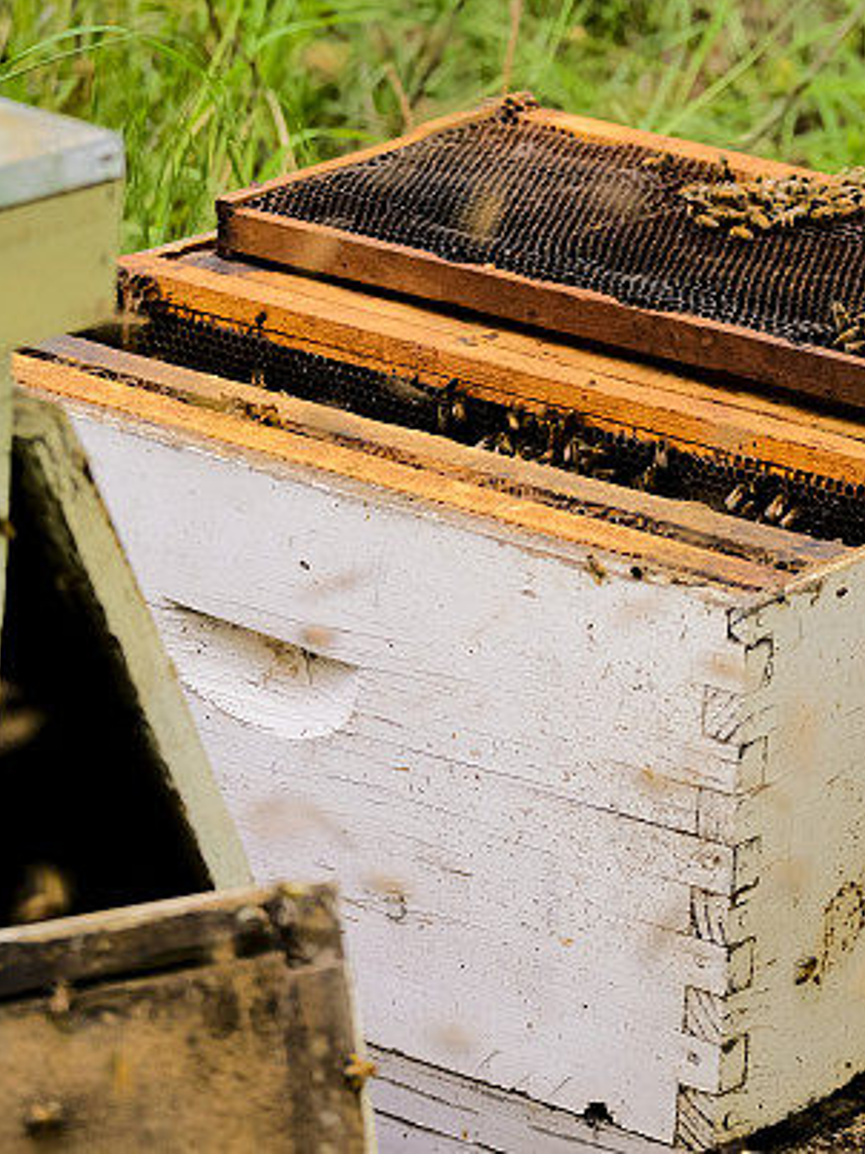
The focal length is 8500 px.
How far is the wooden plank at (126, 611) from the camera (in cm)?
354.2
